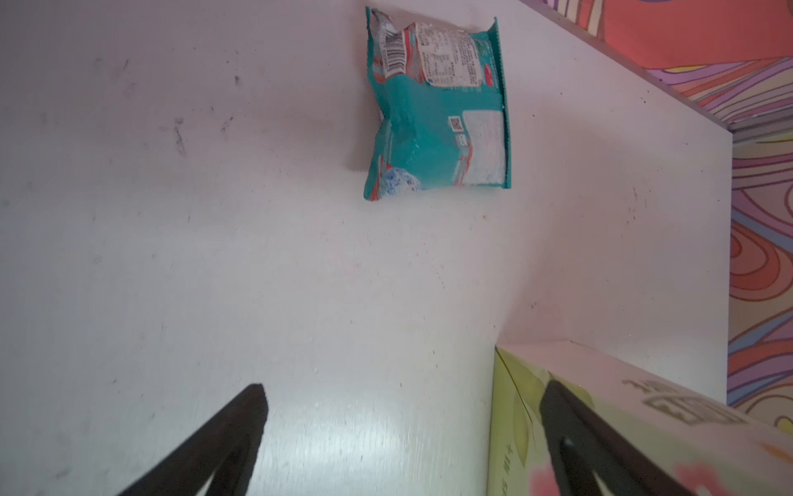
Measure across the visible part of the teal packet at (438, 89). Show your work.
Physical span ≈ 11.9 cm
Opposite edges: (437, 187), (439, 27)
Apparent span = √((439 - 437)² + (187 - 27)²) = 160 px
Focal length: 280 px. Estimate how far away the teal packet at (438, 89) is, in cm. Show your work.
Depth = focal length × physical span / apparent span = 280 × 11.9 / 160 = 20.8 cm
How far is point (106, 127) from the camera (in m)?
0.159
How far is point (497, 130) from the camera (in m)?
0.239
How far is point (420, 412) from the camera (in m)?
0.239
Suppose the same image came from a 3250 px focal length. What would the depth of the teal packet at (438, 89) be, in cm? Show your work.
Depth = focal length × physical span / apparent span = 3250 × 11.9 / 160 = 241.7 cm
